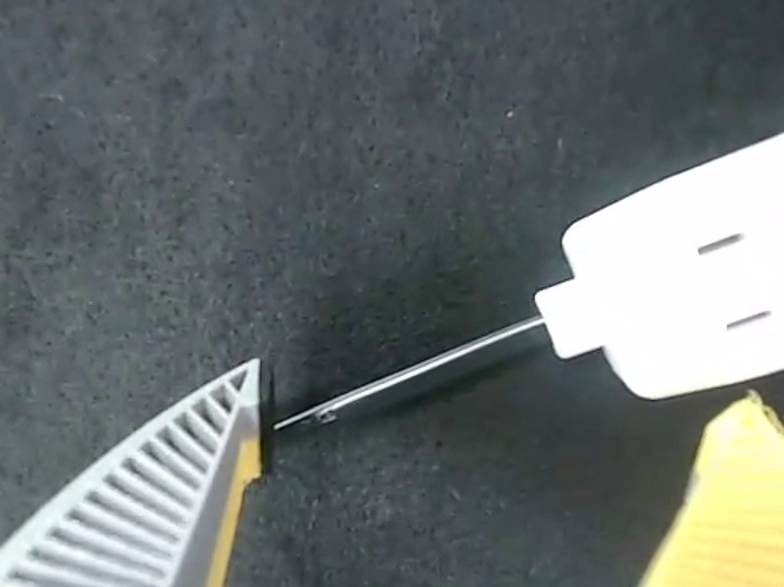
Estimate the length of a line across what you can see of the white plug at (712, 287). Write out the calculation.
Physical span ~ 3.1 cm
Edge pixels: (670, 178), (747, 378)
Apparent span = sqrt((747 - 670)**2 + (378 - 178)**2) = 214 px
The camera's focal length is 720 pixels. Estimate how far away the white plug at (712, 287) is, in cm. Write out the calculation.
Depth = focal length * physical span / apparent span = 720 * 3.1 / 214 = 10.4 cm
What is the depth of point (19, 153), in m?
0.133
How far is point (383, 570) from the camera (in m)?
0.137
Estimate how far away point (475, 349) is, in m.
0.128
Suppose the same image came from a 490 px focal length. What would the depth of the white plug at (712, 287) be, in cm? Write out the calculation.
Depth = focal length * physical span / apparent span = 490 * 3.1 / 214 = 7.1 cm
